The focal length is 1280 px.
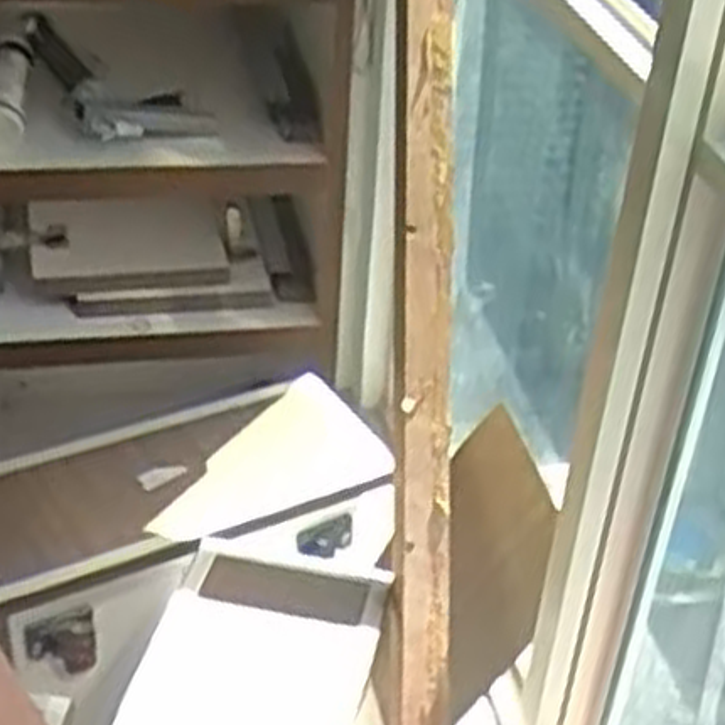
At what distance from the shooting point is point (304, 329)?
155.2 cm

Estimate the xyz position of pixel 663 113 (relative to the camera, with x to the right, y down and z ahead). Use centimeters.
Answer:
(25.8, -21.3, 109.1)

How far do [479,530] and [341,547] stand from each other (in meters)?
0.32

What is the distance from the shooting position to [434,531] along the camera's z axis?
3.893 feet

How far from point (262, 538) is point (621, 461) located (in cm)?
40.7

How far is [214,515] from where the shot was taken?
131.5 centimetres

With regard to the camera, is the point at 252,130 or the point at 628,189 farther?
the point at 252,130

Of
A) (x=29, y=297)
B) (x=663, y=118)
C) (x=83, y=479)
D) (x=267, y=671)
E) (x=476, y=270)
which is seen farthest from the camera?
(x=476, y=270)

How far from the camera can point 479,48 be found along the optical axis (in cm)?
154.6

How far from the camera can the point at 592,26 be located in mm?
1203

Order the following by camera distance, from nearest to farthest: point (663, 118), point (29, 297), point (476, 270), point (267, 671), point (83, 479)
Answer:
point (663, 118) < point (267, 671) < point (83, 479) < point (29, 297) < point (476, 270)

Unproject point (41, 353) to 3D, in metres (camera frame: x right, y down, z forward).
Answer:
(-0.381, -0.010, 1.547)

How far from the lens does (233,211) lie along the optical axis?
5.075 ft

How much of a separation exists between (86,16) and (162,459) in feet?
1.71

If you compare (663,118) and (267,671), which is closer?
(663,118)

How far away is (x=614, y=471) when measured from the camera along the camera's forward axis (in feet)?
4.68

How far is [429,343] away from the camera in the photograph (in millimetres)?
1196

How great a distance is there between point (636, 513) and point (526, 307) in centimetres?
31.1

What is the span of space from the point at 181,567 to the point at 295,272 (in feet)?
1.38

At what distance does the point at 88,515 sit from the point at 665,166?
68.7 centimetres

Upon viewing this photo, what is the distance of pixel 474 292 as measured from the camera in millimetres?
1688

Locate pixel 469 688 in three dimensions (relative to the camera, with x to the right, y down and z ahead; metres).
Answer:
(0.137, 0.420, 1.619)

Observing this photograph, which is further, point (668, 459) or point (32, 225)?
point (32, 225)
